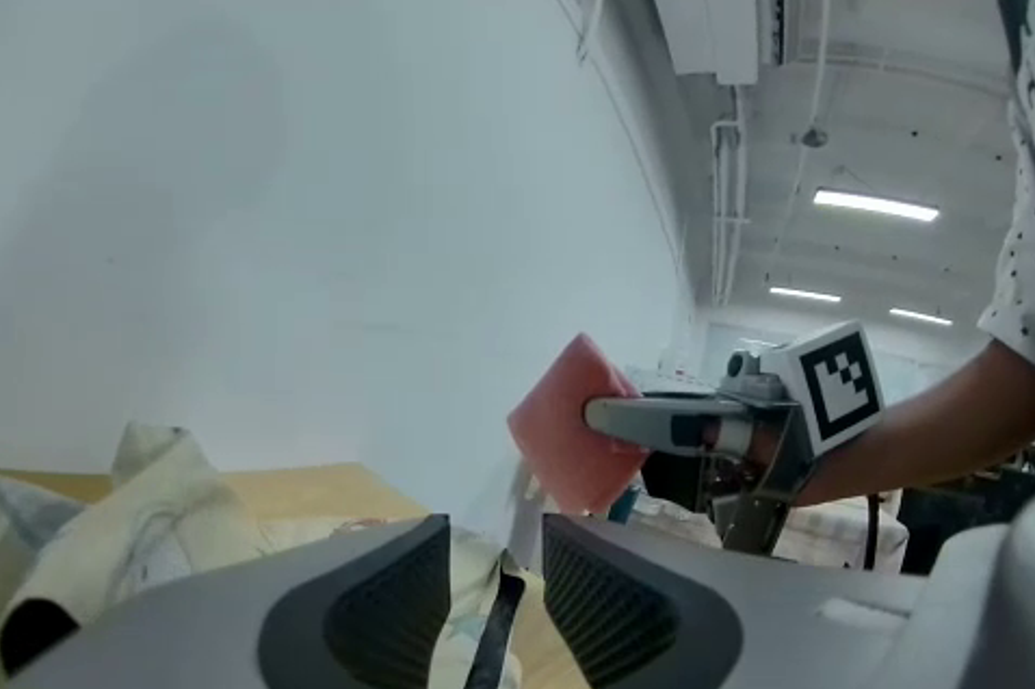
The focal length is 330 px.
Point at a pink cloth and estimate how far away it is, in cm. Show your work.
Pixel: (581, 466)
Edges: (537, 382), (629, 482)
Size in pixels = √((629 - 537)² + (482 - 382)²) = 136 px
Actual size ≈ 9.8 cm
Distance from the camera = focal length × actual size / size in pixels = 330 × 9.8 / 136 = 23.8 cm
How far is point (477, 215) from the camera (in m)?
0.647
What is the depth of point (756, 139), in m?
2.151
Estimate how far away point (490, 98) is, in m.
0.614
